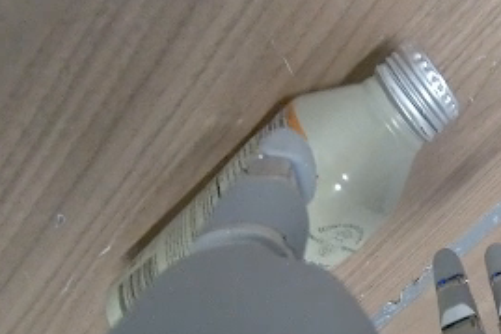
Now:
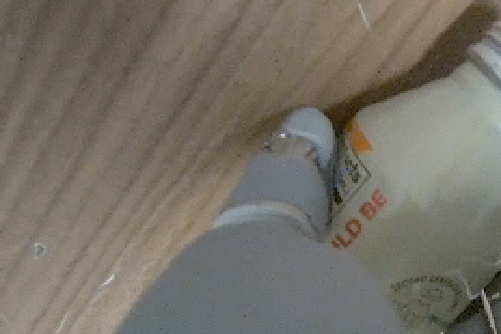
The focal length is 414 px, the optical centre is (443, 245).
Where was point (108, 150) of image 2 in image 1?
[116, 148]
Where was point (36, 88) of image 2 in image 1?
[75, 105]
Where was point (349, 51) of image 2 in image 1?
[280, 88]
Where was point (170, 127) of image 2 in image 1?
[158, 135]
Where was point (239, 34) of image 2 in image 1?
[205, 75]
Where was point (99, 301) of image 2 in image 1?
[97, 268]
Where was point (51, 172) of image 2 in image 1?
[76, 162]
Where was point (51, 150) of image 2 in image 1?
[78, 146]
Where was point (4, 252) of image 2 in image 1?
[36, 220]
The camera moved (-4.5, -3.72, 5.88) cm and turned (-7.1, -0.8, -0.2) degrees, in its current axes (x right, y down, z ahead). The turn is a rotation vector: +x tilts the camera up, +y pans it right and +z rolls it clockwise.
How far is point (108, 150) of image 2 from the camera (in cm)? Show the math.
In image 1: (116, 148)
Lens distortion: small, but non-square pixels can throw off triangulation
Estimated depth ≈ 12.2 cm
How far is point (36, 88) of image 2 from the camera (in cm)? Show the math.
In image 1: (75, 105)
Lens distortion: small, but non-square pixels can throw off triangulation
Estimated depth ≈ 10.4 cm
